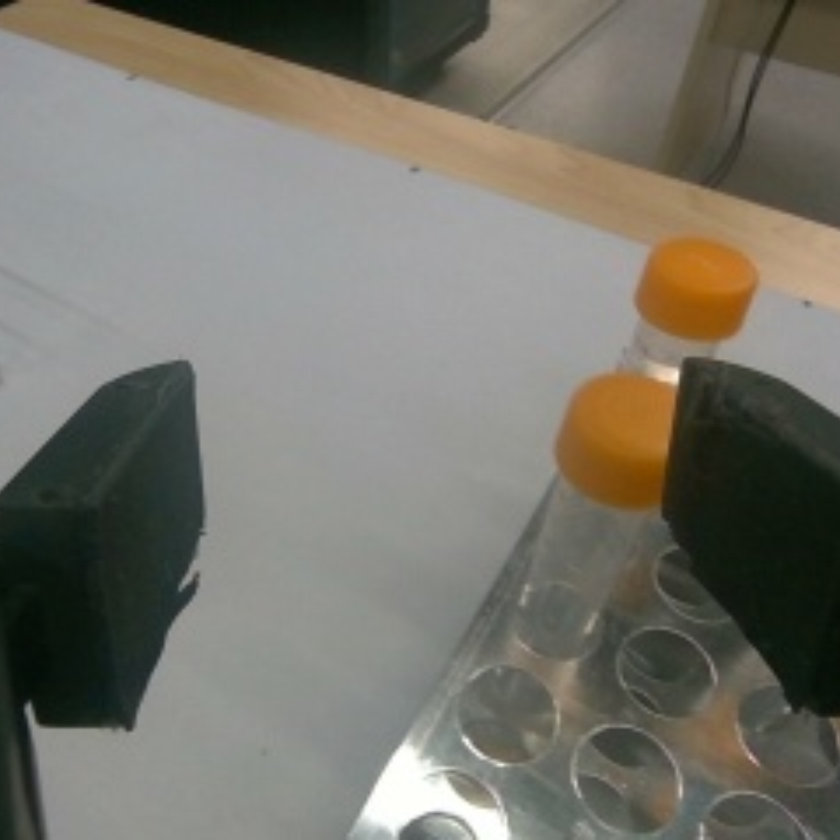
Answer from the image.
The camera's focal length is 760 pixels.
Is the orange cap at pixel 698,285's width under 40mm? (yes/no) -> Yes.
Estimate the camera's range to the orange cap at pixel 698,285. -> 140mm.
